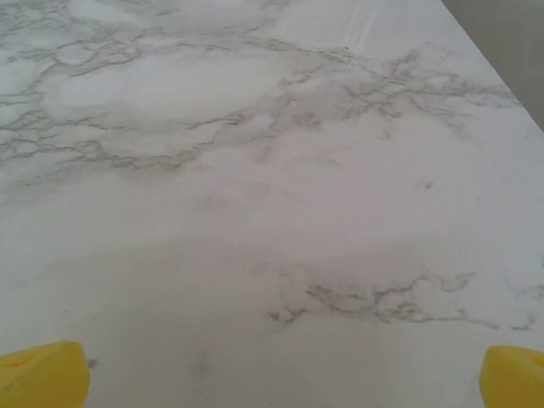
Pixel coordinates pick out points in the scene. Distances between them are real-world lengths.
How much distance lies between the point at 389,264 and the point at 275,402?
7.7 cm

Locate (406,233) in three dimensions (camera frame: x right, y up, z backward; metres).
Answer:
(0.064, -0.014, -0.189)

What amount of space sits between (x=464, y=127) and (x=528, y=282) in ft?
0.33

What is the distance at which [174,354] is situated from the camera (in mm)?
143

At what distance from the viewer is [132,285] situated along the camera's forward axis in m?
0.15

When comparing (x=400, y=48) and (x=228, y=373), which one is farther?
(x=400, y=48)

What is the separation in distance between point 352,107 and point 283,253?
0.10 metres

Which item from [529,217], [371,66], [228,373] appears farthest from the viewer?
[371,66]

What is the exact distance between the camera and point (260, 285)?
163 millimetres

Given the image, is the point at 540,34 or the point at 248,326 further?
the point at 540,34

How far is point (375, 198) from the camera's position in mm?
198

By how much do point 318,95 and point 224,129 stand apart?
2.45 inches

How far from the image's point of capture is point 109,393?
133 mm

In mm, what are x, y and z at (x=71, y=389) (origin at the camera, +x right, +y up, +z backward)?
(-44, -41, -89)

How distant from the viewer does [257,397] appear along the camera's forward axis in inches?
5.50

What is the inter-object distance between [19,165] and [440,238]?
0.19 m

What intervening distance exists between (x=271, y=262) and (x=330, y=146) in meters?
0.08

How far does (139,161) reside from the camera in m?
0.19

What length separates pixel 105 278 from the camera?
15.4cm

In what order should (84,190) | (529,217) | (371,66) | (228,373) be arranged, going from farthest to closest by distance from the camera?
(371,66), (529,217), (84,190), (228,373)

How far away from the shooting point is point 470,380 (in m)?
0.15

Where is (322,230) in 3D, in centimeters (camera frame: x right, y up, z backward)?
(2.3, -1.2, -18.2)

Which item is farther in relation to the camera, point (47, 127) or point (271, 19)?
point (271, 19)
